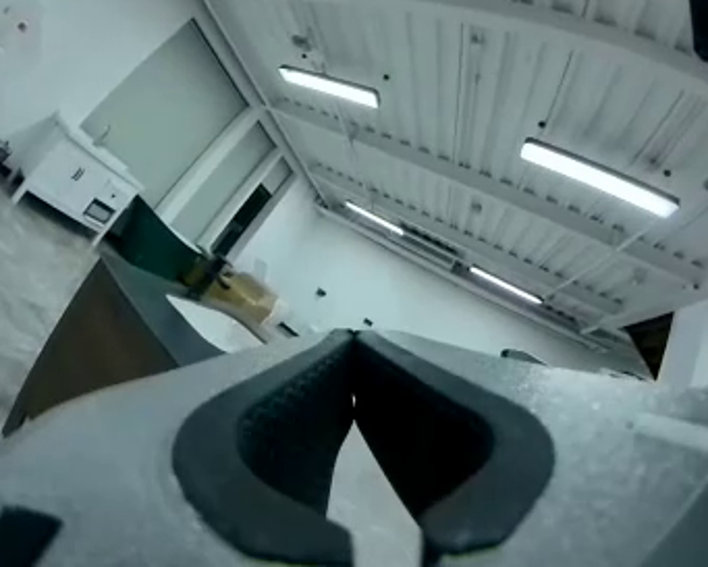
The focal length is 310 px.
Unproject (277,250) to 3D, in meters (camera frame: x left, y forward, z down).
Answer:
(1.537, 6.217, -0.625)

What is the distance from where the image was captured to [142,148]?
3.022 metres

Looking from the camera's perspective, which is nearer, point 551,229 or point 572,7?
point 572,7

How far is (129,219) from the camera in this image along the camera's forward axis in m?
3.112

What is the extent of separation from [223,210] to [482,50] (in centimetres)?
438.1

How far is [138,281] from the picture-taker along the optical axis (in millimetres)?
820

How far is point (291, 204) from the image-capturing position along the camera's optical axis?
5891 millimetres

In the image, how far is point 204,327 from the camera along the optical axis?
3.206 ft

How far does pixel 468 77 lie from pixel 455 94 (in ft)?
0.807

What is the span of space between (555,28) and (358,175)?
381.4 cm

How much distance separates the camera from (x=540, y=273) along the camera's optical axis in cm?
431.0

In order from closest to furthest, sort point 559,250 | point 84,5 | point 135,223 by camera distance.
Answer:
point 84,5 < point 135,223 < point 559,250

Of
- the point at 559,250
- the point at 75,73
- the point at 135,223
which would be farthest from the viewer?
the point at 559,250

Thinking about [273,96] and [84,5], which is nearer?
[84,5]

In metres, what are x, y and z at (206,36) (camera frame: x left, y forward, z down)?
(1.771, 2.639, -2.735)

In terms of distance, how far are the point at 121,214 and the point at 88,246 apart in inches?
27.22

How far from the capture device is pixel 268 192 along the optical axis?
18.084 ft

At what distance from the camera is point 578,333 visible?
5.091 metres

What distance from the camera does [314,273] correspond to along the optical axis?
6.372 meters

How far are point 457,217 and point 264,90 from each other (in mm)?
3329

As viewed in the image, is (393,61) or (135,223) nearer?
(393,61)

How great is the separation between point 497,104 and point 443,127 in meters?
0.690

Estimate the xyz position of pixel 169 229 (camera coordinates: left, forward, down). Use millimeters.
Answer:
(2128, 3292, -516)
